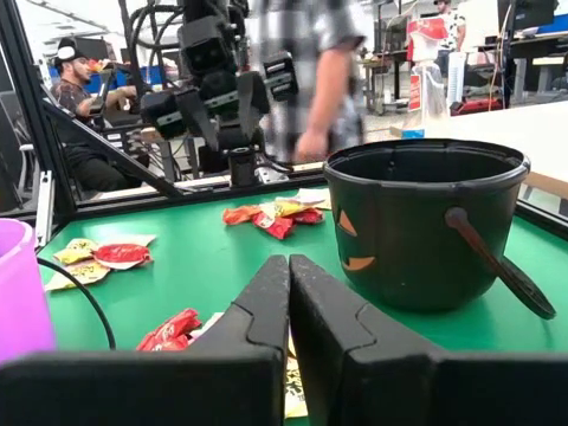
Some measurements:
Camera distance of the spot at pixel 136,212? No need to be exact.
~29 inches
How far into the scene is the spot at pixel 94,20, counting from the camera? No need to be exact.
~139 inches
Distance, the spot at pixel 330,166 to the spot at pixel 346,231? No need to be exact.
~3 inches
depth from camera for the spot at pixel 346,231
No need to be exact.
~15 inches
